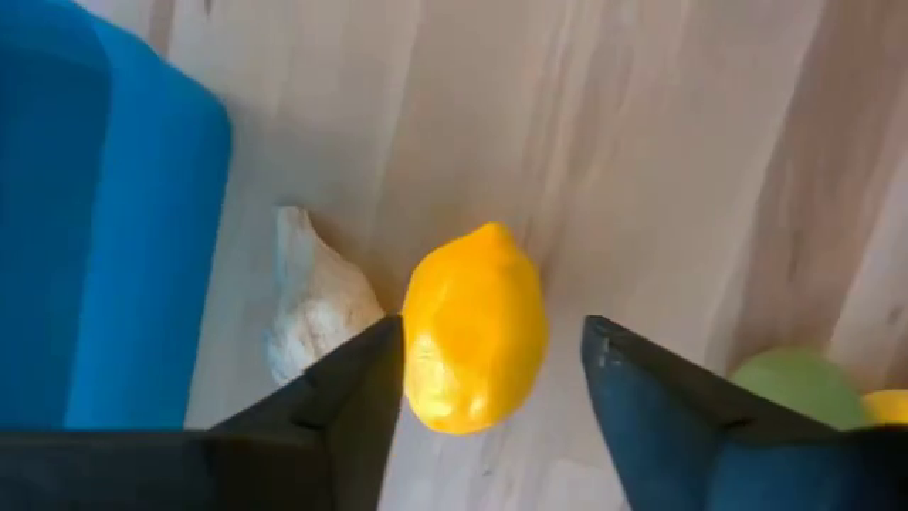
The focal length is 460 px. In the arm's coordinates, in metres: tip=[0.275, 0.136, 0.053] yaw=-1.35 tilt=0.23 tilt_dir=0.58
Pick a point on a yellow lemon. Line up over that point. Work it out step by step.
Yellow lemon: at (474, 312)
Where the gripper would land: (499, 315)
Offset right in the picture ≈ -0.007 m
Offset up in the picture ≈ 0.001 m
Picture right, in the arm's axes = (cos(yaw), sin(yaw)) = (cos(-1.35), sin(-1.35)) = (0.219, -0.976)
Picture up, in the arm's axes = (-sin(yaw), cos(yaw)) = (0.976, 0.219)
Move = offset right * picture right + offset up * picture up = -0.007 * (0.219, -0.976) + 0.001 * (0.976, 0.219) = (-0.001, 0.007) m
Target = tip + move = (0.275, 0.136) + (-0.001, 0.007) = (0.274, 0.143) m
Length of the move = sqrt((-0.001)^2 + 0.007^2) = 0.007 m
Lined up already (within 0.02 m)? 0.007 < 0.02, so yes
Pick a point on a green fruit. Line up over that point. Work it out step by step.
Green fruit: at (786, 375)
Where the gripper would land: (499, 315)
Offset right in the picture ≈ 0.096 m
Offset up in the picture ≈ -0.025 m
Picture right, in the arm's axes = (cos(yaw), sin(yaw)) = (cos(-1.35), sin(-1.35)) = (0.219, -0.976)
Picture up, in the arm's axes = (-sin(yaw), cos(yaw)) = (0.976, 0.219)
Move = offset right * picture right + offset up * picture up = 0.096 * (0.219, -0.976) + (-0.025) * (0.976, 0.219) = (-0.003, -0.099) m
Target = tip + move = (0.275, 0.136) + (-0.003, -0.099) = (0.272, 0.037) m
Length of the move = sqrt((-0.003)^2 + (-0.099)^2) = 0.099 m
Lined up already (within 0.02 m)? 0.099 >= 0.02, so no
